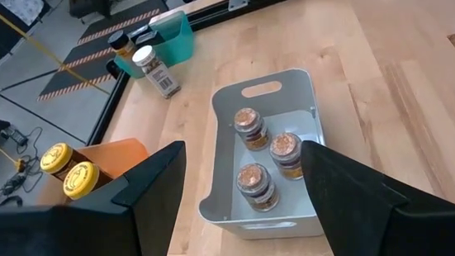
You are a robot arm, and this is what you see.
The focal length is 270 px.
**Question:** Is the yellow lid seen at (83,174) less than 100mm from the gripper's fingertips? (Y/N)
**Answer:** N

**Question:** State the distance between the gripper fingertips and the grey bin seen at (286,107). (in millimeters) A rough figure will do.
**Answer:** 305mm from the fingertips.

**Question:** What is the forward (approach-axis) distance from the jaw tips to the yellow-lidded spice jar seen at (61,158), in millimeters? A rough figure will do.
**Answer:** 251mm ahead.

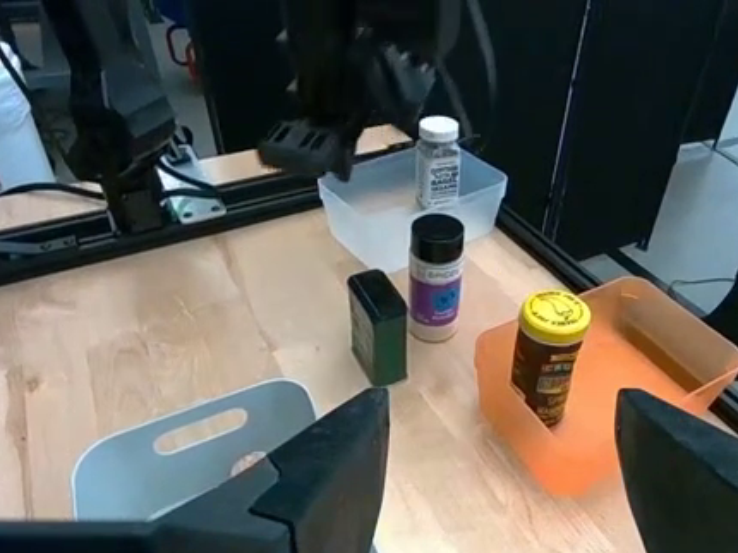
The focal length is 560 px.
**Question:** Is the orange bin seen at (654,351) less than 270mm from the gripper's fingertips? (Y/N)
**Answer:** N

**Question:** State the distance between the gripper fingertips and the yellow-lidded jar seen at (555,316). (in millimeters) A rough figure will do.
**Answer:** 283mm from the fingertips.

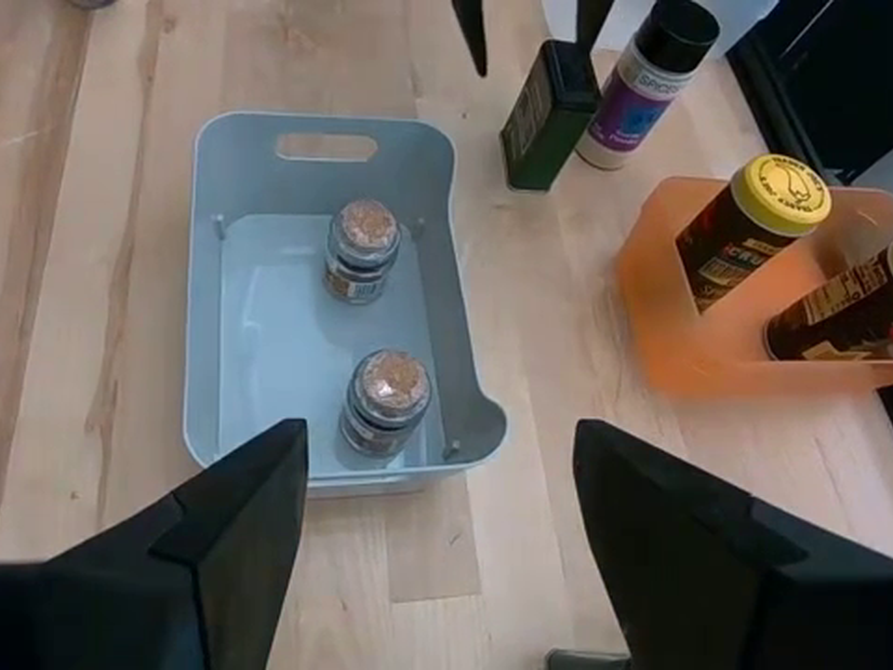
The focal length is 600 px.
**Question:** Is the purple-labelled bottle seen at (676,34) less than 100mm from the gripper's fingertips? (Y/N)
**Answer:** N

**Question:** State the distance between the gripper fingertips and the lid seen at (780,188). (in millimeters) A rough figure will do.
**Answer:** 300mm from the fingertips.

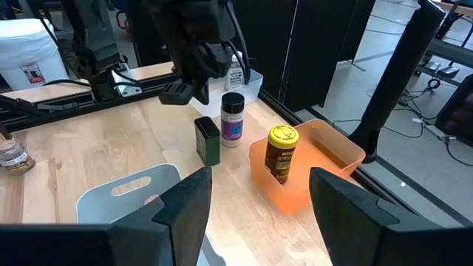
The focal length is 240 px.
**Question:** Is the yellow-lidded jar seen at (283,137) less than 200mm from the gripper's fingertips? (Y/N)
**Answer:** N

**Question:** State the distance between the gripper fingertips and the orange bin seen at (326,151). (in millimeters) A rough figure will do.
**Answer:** 428mm from the fingertips.

